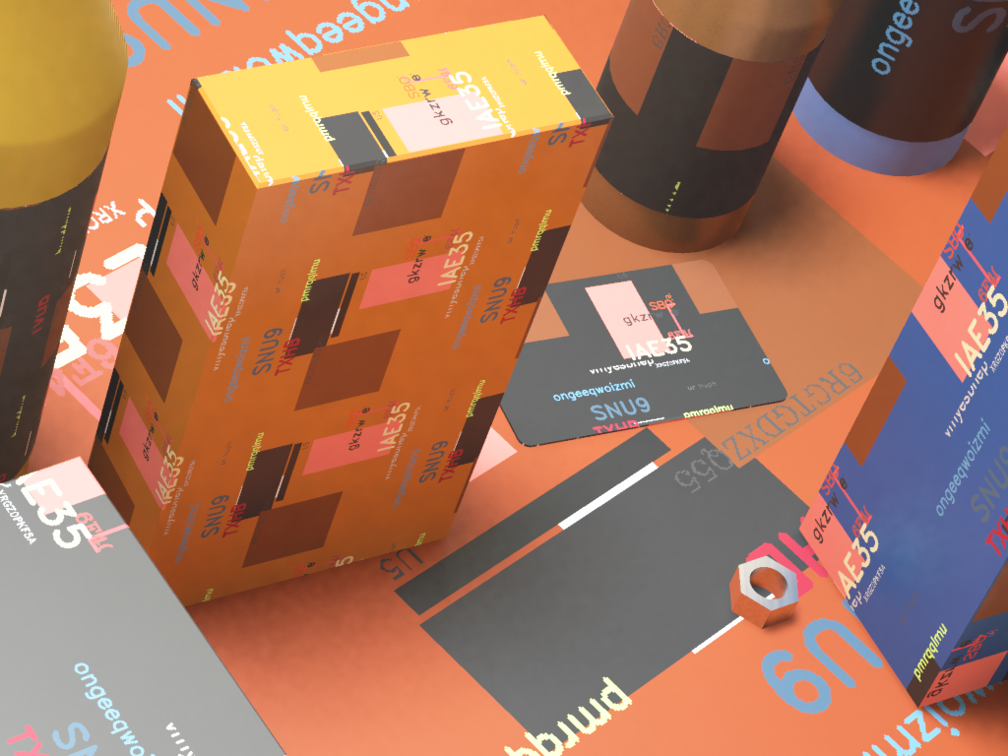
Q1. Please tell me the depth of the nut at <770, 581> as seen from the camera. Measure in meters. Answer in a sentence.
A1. From the lens, the nut at <770, 581> is about 0.931 m away.

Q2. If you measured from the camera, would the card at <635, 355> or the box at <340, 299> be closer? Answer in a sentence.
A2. When the card at <635, 355> and the box at <340, 299> are compared by distance to the camera, the closer is the box.

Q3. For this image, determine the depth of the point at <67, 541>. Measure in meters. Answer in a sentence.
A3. The point at <67, 541> sits 0.782 m from the camera.

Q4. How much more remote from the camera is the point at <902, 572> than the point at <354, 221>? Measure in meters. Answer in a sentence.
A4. The point at <902, 572> is more remote from the camera than the point at <354, 221> by 0.129 m.

